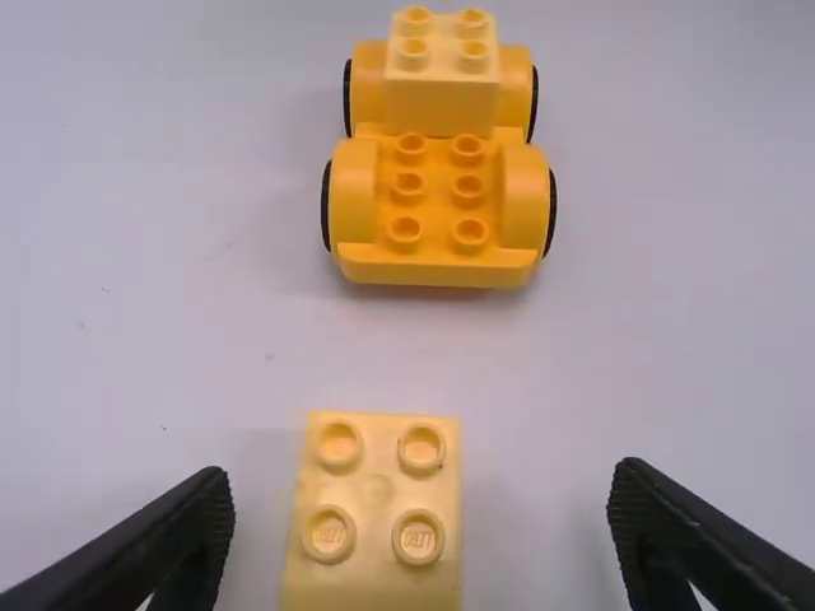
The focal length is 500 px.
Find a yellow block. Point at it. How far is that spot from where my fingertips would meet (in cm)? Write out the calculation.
Where the fingertips would meet: pixel (420, 490), depth: about 9.5 cm
Yellow block: pixel (373, 521), depth: about 9.1 cm
Ahead = object depth - fingertip depth = 9.1 - 9.5 = -0.4 cm
Right of the fingertips: about -0.9 cm
Down from the fingertips: about 0.4 cm
Distance = sqrt(ahead^2 + right^2 + down^2) = sqrt((-0.4)^2 + (-0.9)^2 + 0.4^2) = 1.1 cm
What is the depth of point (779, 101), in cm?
19.8
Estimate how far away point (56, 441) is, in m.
0.119
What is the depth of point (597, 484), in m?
0.117
